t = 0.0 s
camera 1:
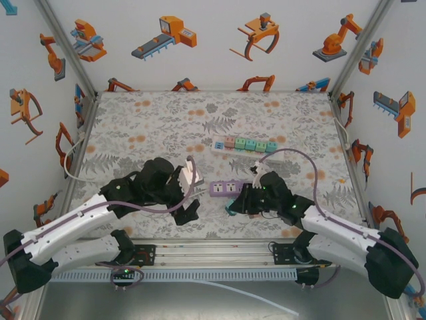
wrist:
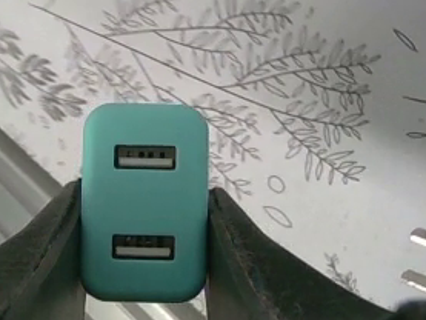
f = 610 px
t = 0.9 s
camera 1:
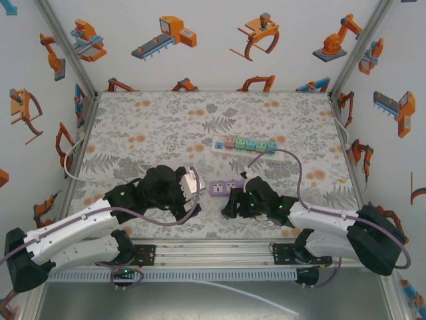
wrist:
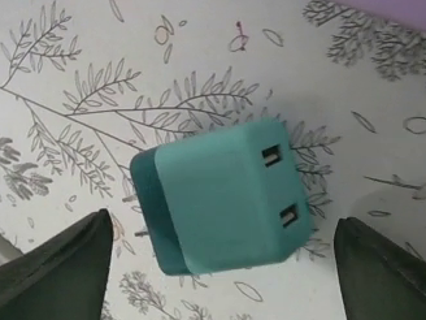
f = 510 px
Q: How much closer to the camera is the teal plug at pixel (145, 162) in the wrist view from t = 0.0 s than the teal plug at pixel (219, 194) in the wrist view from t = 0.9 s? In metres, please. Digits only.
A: 0.021
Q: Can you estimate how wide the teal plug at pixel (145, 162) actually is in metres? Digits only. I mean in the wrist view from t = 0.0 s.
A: 0.024
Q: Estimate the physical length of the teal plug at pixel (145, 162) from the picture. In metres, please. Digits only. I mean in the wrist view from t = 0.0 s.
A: 0.039
